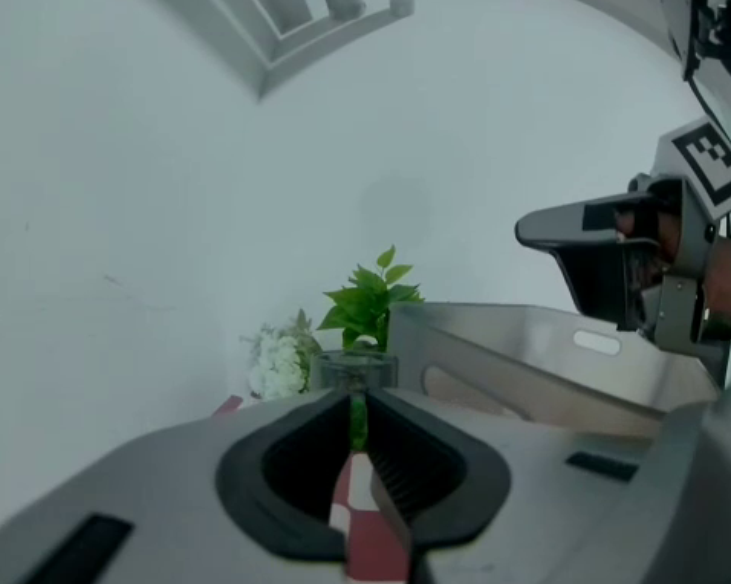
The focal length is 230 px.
From this vantage point, how far off is pixel x=369, y=260? Reply in plain English.
Answer:
Pixel x=369, y=260 lies at roughly 0.605 m from the camera.
distance from camera to pixel x=370, y=191? Reply in plain English.
Answer:
Pixel x=370, y=191 sits 0.591 m from the camera.
What's nearer the camera in this picture, pixel x=274, y=378 or pixel x=274, y=246? Reply in plain English.
Answer:
In the comparison between pixel x=274, y=378 and pixel x=274, y=246, the closer to the camera is pixel x=274, y=378.
Estimate the camera's range to pixel x=340, y=100. Reply in plain English.
Answer:
From where the picture was taken, pixel x=340, y=100 is about 0.581 m away.
Check whether the distance from the camera to pixel x=447, y=219 is below 0.3 m. Answer yes or no.
Answer:
no
